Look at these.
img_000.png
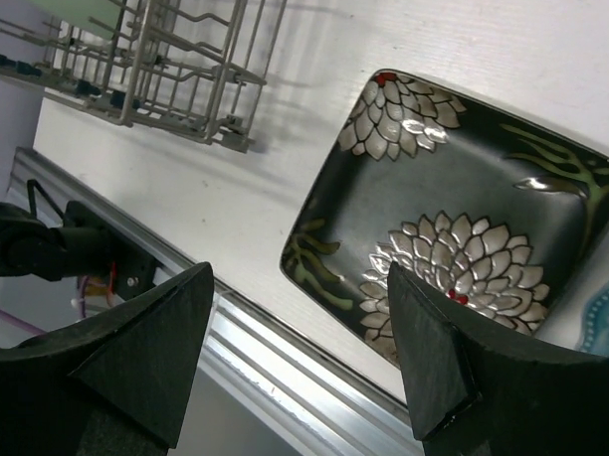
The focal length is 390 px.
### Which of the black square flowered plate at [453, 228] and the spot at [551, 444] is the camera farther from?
Farther: the black square flowered plate at [453, 228]

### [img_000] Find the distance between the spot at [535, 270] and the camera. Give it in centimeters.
I'd estimate 25.5 centimetres.

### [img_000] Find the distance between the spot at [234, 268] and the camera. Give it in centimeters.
Roughly 40.9 centimetres.

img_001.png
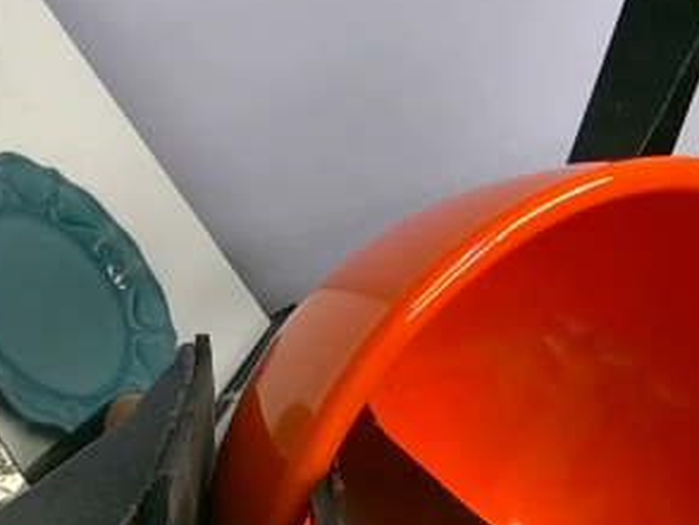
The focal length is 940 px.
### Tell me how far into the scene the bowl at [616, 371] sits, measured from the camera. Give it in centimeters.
It's roughly 16.1 centimetres from the lens.

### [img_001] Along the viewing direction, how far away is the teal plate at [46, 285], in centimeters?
Roughly 59.5 centimetres from the viewpoint.

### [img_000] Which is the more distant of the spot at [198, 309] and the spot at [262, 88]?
My answer is the spot at [262, 88].

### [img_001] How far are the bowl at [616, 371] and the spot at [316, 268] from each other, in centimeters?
That's roughly 71.8 centimetres.

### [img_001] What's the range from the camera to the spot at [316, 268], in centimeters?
About 87.5 centimetres.

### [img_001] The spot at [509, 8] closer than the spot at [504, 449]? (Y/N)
N

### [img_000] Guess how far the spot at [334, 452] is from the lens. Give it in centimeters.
The camera is 34.6 centimetres from the spot at [334, 452].

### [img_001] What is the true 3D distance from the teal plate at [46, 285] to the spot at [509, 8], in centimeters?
approx 42.2 centimetres

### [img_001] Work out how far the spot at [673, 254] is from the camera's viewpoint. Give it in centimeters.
I'd say 14.1 centimetres.

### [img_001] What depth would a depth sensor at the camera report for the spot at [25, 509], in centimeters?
That's 8.3 centimetres.

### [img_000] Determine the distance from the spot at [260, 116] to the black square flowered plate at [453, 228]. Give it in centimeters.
21.7 centimetres

